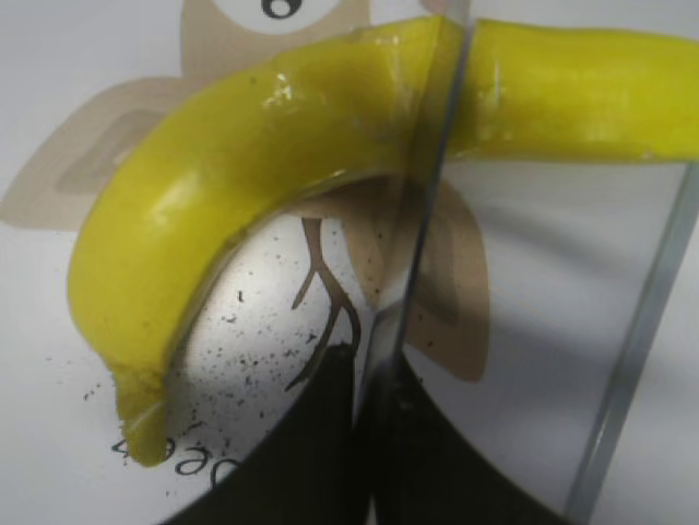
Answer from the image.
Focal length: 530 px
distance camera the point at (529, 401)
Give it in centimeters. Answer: About 14.8cm from the camera.
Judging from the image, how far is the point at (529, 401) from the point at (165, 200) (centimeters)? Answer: Straight line: 10.8cm.
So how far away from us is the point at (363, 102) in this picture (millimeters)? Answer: I'd say 110mm.
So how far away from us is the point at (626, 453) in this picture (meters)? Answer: 0.158m or so.
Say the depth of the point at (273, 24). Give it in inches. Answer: Around 5.3in.
